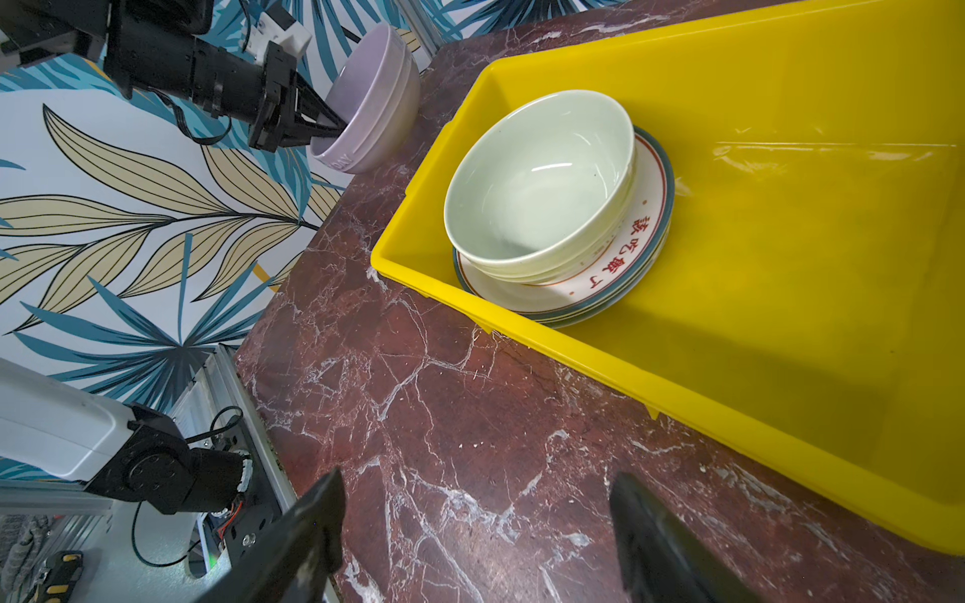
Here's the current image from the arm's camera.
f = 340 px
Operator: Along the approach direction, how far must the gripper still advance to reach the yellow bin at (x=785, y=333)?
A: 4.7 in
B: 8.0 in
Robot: A: 4.7 in
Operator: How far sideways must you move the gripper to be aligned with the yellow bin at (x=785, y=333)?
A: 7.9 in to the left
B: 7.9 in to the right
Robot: B: 7.9 in to the right
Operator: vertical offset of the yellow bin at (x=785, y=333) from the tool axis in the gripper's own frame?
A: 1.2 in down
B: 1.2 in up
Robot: A: 1.2 in down
